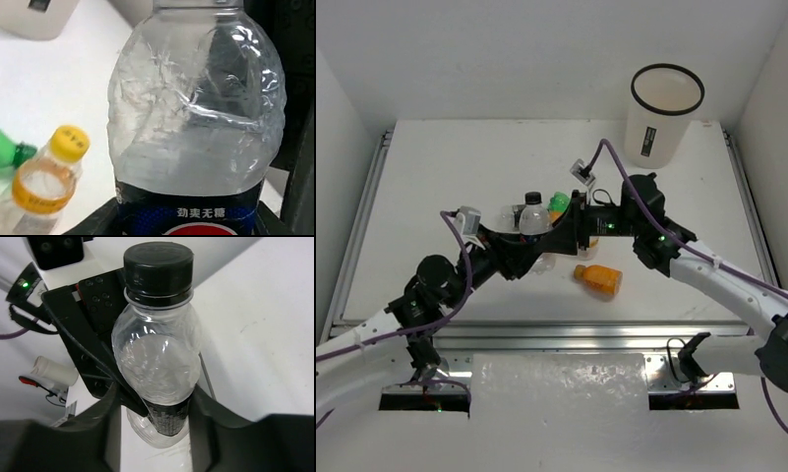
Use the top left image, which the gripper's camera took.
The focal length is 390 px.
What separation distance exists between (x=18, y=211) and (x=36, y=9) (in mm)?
356

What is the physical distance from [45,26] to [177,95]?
58.0cm

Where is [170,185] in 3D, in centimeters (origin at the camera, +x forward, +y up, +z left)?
(11.2, -2.0, -0.4)

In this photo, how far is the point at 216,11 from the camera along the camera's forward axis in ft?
0.38

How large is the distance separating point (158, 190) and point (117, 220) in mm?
21

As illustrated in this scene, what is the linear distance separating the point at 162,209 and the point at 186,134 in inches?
0.91

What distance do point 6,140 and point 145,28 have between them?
1.171ft

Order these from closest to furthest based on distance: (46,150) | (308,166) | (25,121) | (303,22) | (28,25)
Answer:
(308,166) < (303,22) < (46,150) < (25,121) < (28,25)

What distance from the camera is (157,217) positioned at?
0.369ft

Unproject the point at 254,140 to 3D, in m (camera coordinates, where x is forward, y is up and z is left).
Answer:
(0.114, -0.007, -0.029)

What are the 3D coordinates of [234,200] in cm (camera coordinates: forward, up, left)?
(11.3, -2.5, -2.3)

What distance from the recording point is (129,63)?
0.400 ft

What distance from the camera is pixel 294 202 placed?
0.450 feet

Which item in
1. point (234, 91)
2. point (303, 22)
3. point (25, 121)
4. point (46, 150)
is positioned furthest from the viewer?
point (25, 121)

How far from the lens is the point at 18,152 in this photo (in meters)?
0.44

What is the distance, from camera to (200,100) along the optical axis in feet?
0.37

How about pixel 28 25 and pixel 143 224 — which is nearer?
pixel 143 224

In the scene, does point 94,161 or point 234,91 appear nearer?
point 234,91

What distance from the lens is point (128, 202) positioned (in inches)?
4.67

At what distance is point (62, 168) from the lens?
13.93 inches

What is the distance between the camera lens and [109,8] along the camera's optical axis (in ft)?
2.90

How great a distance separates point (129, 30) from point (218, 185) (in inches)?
30.70

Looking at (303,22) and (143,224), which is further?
(303,22)
